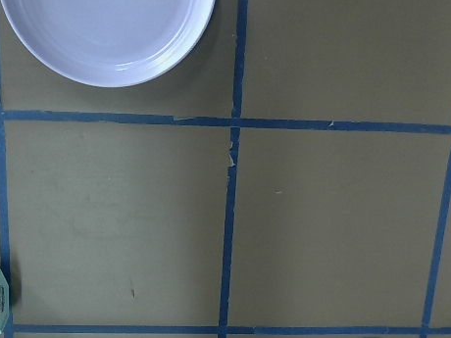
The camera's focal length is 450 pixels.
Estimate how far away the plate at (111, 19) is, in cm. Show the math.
True span ≈ 18.4 cm
Opposite edges: (8, 19), (209, 19)
Span in pixels = 209 - 8 = 201 px
Distance = focal length × true span / span in pixels = 450 × 18.4 / 201 = 41.2 cm
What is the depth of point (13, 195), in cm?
47.9
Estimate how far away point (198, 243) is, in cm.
50.1
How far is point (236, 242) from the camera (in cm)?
50.3
